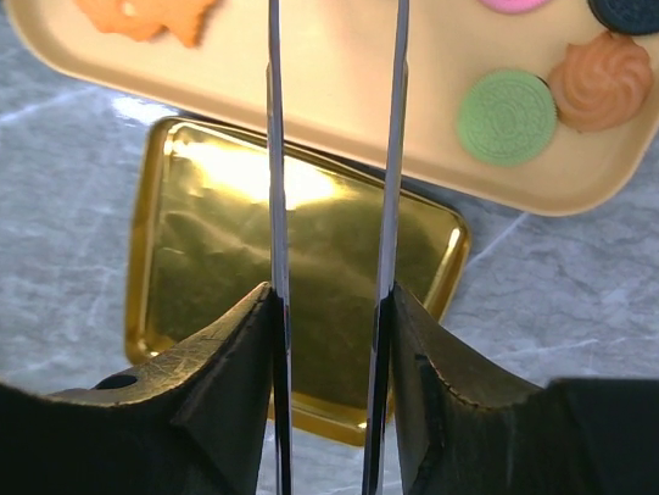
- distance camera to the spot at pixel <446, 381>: 0.07 m
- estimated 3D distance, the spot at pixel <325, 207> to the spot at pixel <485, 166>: 0.09 m
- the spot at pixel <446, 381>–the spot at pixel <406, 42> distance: 0.18 m
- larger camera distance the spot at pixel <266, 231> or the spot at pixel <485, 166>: the spot at pixel <266, 231>
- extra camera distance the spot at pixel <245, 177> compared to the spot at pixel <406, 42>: 0.05 m
